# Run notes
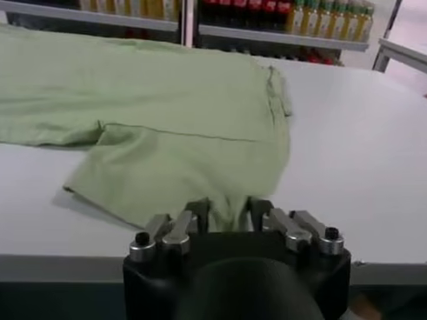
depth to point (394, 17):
126 cm
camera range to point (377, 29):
140 cm
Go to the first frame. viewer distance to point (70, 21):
139 cm
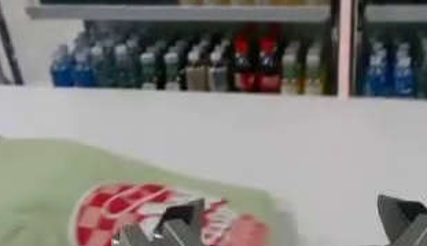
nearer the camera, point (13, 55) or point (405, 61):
point (405, 61)
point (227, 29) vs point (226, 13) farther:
point (227, 29)
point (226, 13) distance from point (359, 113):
88 cm
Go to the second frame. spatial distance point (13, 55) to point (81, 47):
21 cm
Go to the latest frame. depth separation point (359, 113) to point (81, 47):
114 cm
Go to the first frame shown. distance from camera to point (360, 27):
136 cm
